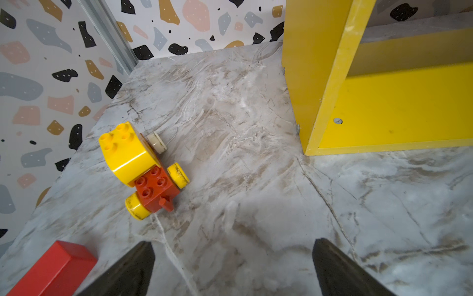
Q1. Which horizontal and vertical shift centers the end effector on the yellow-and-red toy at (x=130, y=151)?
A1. 9.2cm left, then 2.3cm up

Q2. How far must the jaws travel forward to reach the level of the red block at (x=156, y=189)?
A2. Approx. 6.7cm

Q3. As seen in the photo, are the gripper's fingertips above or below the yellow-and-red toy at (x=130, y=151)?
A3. Below

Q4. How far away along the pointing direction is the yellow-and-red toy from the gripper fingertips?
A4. Approx. 7.0cm

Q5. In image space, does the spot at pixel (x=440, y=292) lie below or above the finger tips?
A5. Below

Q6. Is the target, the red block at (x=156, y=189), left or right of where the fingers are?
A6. Left

